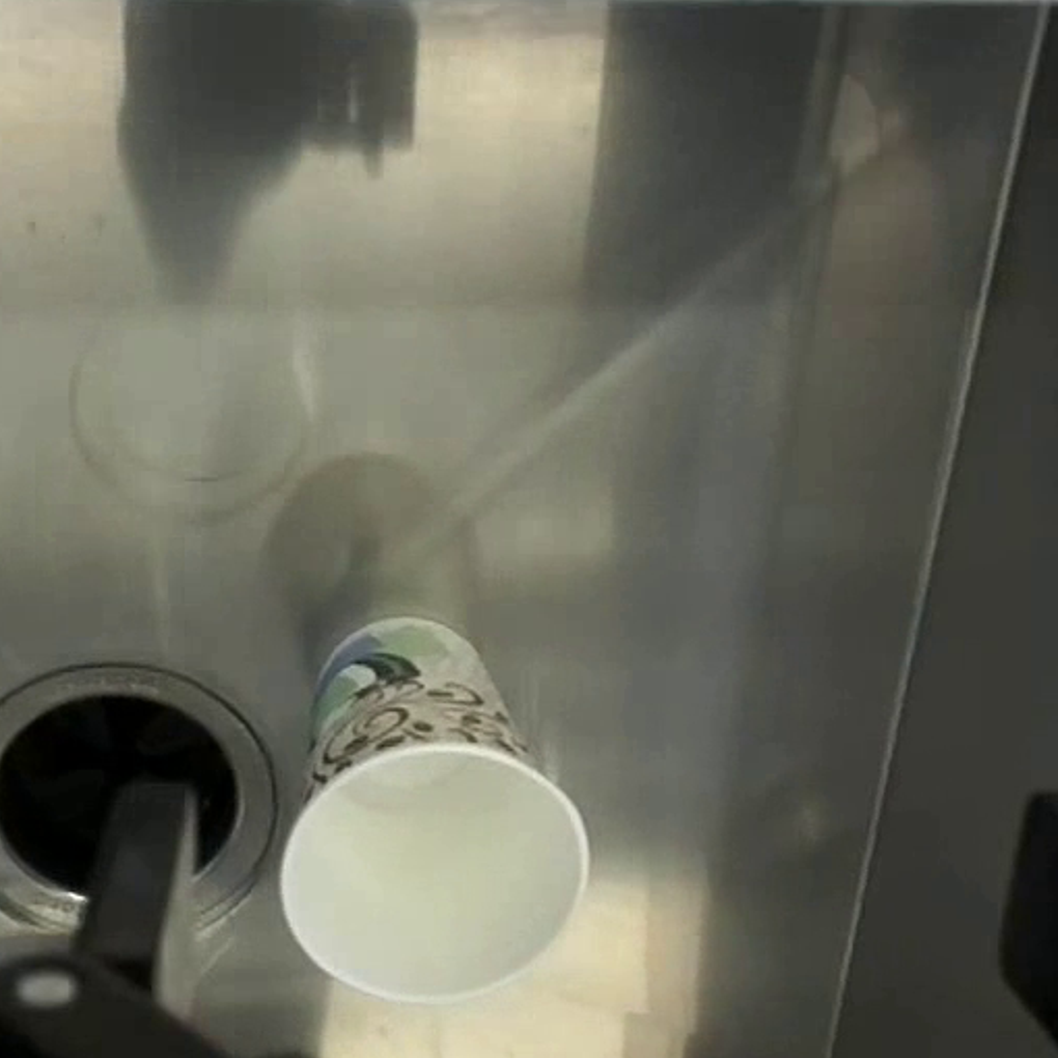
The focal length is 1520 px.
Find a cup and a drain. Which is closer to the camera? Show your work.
Cup: pixel (436, 884), depth ≈ 44.9 cm
Drain: pixel (94, 739), depth ≈ 56.0 cm
Compare the depths: 44.9 < 56.0
Closer: cup
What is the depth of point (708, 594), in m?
0.52
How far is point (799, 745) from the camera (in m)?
0.55
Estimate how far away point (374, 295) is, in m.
0.47
